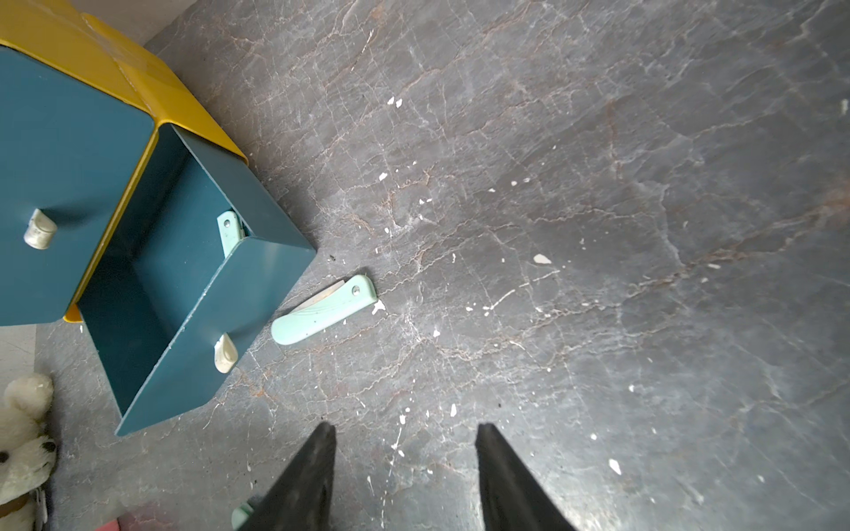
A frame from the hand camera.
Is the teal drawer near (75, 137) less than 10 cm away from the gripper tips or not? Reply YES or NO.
NO
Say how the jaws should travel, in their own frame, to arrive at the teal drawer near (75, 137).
20.7 cm left / 7.3 cm up / 13.2 cm forward
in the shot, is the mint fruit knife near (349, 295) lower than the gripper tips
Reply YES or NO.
NO
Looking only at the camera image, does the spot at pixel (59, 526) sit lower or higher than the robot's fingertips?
lower
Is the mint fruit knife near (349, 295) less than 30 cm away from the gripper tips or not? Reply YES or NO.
YES
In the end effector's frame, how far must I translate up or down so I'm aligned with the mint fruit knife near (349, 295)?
2.6 cm down
